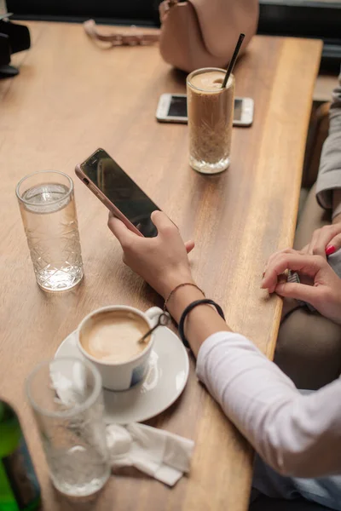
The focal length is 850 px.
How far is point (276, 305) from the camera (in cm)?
96.0
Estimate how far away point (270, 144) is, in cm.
121.6
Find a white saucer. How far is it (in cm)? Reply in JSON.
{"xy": [153, 383], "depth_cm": 86.5}
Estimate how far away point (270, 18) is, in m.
1.737
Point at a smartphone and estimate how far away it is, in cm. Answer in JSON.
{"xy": [179, 110], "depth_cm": 128.0}
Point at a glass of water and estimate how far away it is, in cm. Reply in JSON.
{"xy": [72, 424], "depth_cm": 76.4}
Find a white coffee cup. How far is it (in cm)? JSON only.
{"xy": [130, 365], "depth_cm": 82.4}
